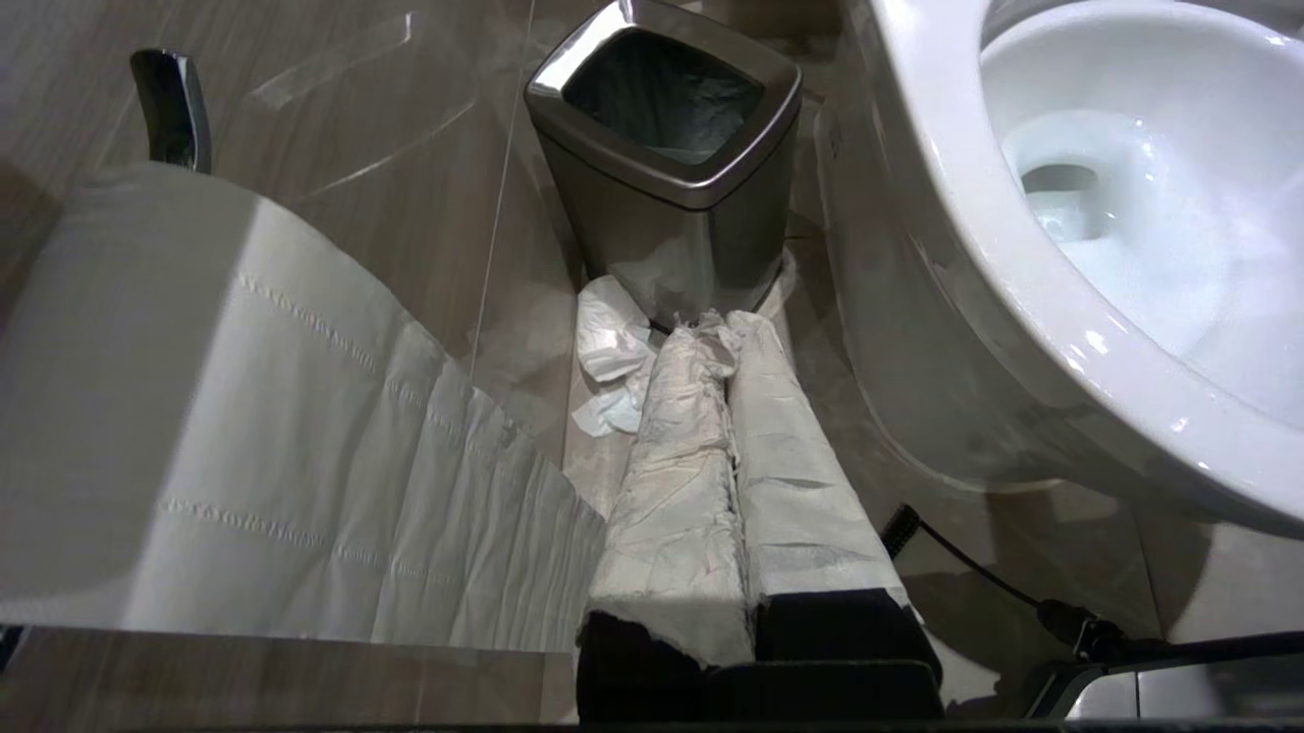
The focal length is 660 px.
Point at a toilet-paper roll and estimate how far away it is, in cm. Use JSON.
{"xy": [273, 482], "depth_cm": 15.7}
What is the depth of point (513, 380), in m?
0.608
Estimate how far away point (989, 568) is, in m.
0.675
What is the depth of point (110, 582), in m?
0.124
